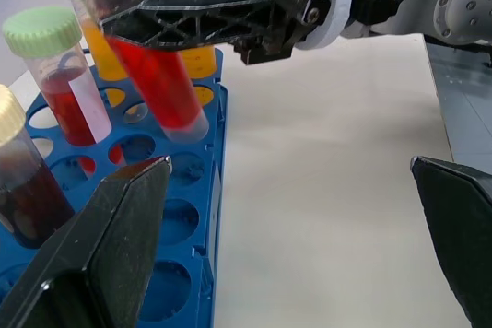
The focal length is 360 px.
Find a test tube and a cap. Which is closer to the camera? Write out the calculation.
Test tube: at (11, 179), depth ~ 14.5 cm
Cap: at (42, 31), depth ~ 16.8 cm
Depths: 14.5 < 16.8
Answer: test tube
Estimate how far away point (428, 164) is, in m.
0.092
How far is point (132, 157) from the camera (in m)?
0.227
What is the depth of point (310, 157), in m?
0.271
